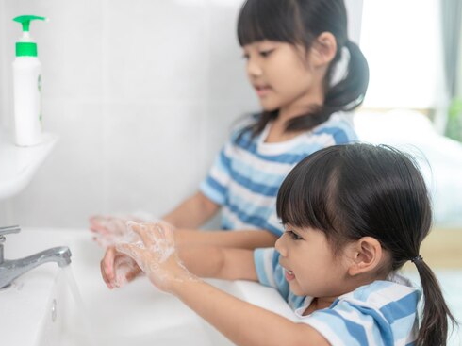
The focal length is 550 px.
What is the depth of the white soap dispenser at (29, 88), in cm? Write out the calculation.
Edge pixels: (29, 14), (27, 146)
True size: about 23.0 cm
Apparent size = sqrt((29 - 27)^2 + (146 - 14)^2) = 132 px
Depth = focal length * true size / apparent size = 550 * 23.0 / 132 = 95.8 cm
